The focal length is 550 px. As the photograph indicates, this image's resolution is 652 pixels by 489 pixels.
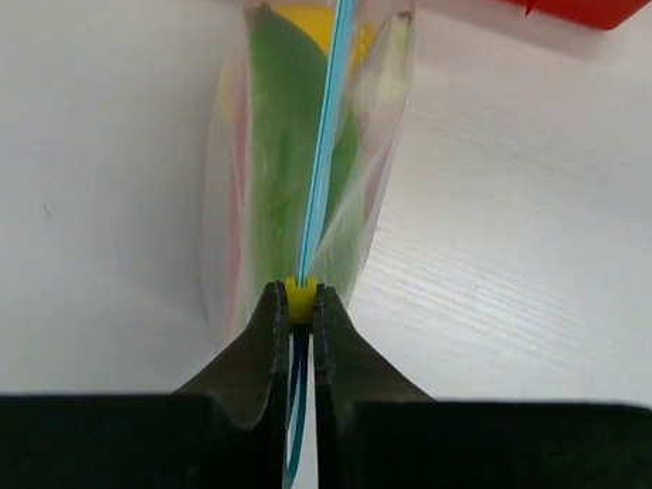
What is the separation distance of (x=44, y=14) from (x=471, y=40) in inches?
10.24

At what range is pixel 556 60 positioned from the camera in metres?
0.344

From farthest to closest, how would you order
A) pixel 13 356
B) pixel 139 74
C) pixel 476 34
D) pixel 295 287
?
pixel 476 34, pixel 139 74, pixel 13 356, pixel 295 287

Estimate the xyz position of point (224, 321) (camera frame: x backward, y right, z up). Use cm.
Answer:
(-30.2, -5.5, -4.2)

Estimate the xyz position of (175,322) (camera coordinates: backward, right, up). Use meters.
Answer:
(-0.303, -0.083, -0.043)

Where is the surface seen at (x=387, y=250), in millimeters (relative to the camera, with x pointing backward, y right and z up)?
(-318, 35, -3)

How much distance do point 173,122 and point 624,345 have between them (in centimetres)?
29.2

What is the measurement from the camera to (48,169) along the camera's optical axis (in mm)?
309

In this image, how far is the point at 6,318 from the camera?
29.6 cm

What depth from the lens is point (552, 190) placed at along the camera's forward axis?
13.05 inches

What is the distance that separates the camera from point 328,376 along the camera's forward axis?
87 millimetres

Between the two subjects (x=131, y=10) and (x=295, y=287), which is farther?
(x=131, y=10)

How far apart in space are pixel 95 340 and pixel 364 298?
149mm

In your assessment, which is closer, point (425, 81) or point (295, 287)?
point (295, 287)

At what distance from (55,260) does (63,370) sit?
60mm

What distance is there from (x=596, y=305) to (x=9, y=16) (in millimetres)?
387

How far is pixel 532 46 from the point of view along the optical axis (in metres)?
0.344

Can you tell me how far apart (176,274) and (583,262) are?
23.5cm

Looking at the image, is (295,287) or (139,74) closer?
(295,287)

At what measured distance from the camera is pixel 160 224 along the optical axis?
0.310 m

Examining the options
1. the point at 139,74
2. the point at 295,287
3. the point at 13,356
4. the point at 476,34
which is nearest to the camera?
the point at 295,287

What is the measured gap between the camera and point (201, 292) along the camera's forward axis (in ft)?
1.003

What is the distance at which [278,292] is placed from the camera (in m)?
0.135
